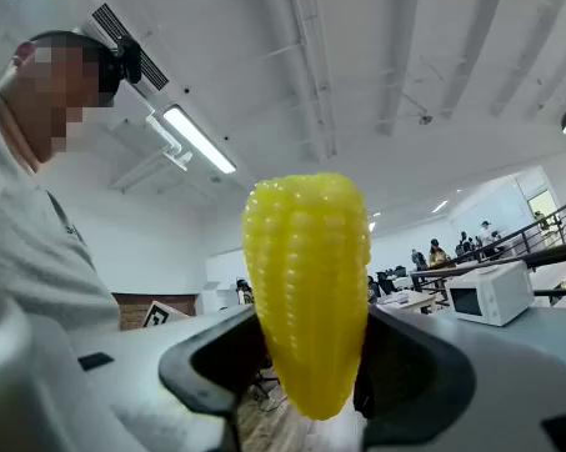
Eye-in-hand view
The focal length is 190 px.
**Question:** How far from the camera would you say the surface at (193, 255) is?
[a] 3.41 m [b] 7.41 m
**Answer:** a

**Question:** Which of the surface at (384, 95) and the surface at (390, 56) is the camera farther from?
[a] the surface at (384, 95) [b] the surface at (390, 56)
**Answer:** a

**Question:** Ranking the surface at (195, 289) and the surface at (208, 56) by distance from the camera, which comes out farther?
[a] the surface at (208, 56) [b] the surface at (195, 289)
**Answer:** b

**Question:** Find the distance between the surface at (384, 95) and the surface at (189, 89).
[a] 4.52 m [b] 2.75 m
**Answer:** b

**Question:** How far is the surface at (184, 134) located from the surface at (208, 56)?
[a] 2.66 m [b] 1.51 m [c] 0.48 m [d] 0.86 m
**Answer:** d

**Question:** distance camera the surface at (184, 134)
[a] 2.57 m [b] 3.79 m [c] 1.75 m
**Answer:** c

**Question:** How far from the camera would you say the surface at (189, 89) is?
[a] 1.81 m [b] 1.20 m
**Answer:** a

